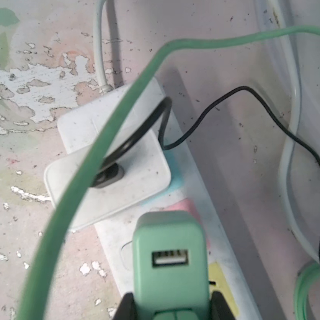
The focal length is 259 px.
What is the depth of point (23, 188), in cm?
20.6
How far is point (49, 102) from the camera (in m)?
0.21
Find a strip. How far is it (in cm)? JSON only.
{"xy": [233, 263], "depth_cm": 16.8}
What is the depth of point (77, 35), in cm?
22.0
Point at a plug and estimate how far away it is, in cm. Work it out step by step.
Location: (167, 259)
Endpoints: (133, 291), (209, 288)
Span in the image = √((209 − 133)² + (291 − 288)²) = 76 px
Real span ≈ 2.5 cm
Distance = focal length × real span ÷ span in the image = 259 × 2.5 ÷ 76 = 8.5 cm
